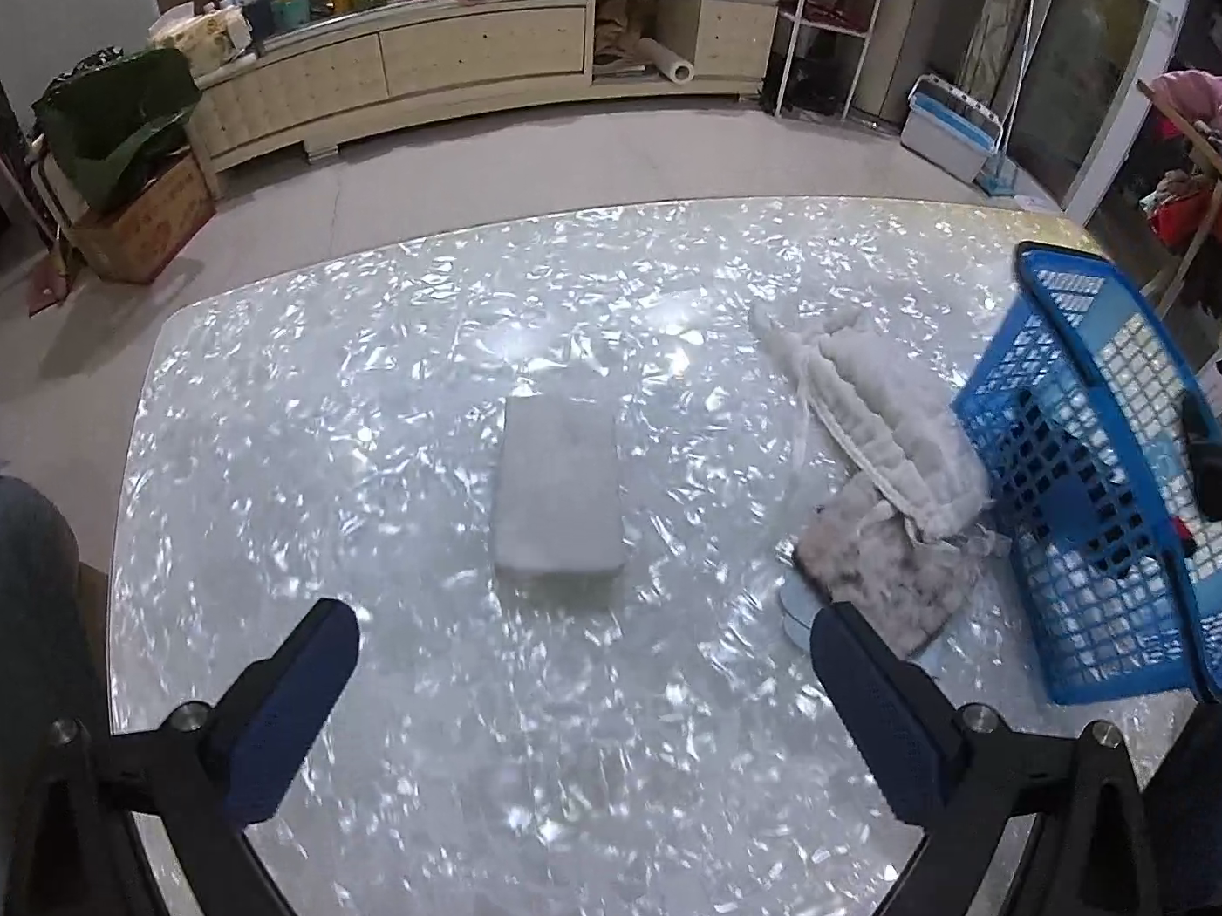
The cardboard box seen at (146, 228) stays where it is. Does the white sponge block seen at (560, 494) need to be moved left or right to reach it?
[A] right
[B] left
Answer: [B]
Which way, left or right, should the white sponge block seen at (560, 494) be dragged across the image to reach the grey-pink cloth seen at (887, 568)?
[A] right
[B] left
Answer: [A]
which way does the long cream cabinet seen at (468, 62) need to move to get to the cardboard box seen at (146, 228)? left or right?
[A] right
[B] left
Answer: [B]
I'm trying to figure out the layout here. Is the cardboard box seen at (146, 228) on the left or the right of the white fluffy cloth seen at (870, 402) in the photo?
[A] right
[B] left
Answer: [B]
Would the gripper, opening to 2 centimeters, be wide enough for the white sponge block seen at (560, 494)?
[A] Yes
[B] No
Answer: [B]
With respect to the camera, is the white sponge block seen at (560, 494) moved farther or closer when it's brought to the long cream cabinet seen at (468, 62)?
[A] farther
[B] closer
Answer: [A]
